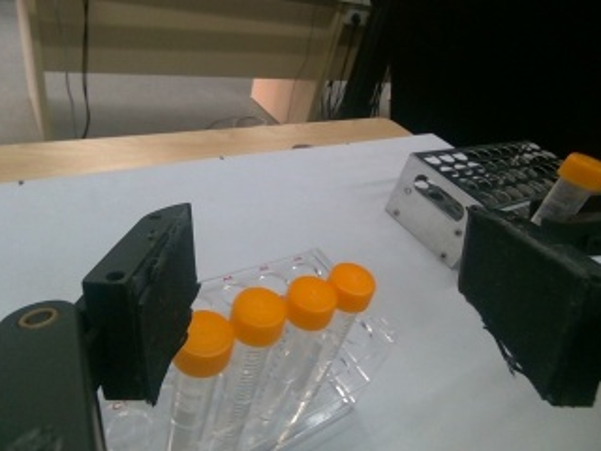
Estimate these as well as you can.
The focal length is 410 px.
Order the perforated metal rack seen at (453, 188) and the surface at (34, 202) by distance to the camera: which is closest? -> The surface at (34, 202) is nearer the lens.
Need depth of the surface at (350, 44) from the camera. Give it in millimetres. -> That's 1825 mm.
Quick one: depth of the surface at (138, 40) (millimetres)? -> The surface at (138, 40) sits about 1379 mm away.
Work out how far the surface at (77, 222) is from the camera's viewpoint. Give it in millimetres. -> The surface at (77, 222) sits about 331 mm away.
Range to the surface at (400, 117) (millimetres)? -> I'd estimate 1562 mm.
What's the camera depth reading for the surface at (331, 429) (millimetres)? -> Its depth is about 249 mm.
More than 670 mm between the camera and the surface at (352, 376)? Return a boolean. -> False
